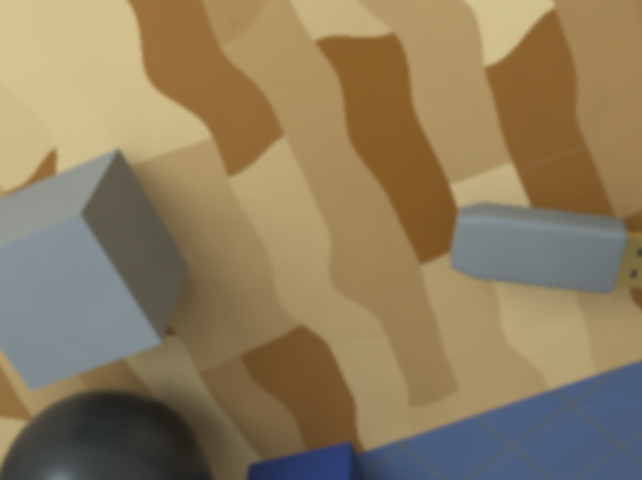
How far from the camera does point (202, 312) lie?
0.891 feet

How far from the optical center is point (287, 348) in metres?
0.276

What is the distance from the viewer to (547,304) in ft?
0.867

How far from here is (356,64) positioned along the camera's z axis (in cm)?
23.7

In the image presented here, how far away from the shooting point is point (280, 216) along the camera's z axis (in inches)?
10.10

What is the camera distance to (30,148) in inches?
9.91

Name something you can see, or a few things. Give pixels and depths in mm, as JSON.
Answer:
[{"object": "plug", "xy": [550, 248], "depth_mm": 245}, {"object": "block", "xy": [72, 270], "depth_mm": 225}]

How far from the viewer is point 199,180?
0.253m

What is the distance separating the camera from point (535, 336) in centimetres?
26.9
